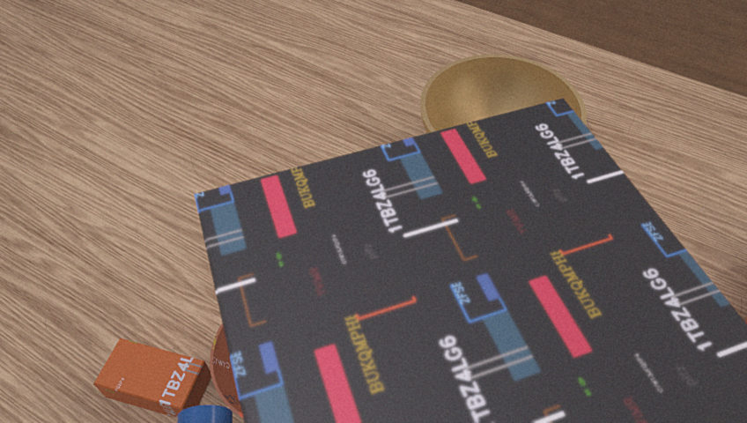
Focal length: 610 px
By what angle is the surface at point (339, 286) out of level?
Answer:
0 deg.
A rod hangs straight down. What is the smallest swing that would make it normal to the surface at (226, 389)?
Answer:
63 deg.
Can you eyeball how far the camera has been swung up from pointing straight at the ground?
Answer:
38 deg.
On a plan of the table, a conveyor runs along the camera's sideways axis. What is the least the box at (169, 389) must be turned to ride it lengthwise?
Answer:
16 deg.
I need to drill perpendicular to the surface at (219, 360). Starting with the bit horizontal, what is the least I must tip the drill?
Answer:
26 deg.
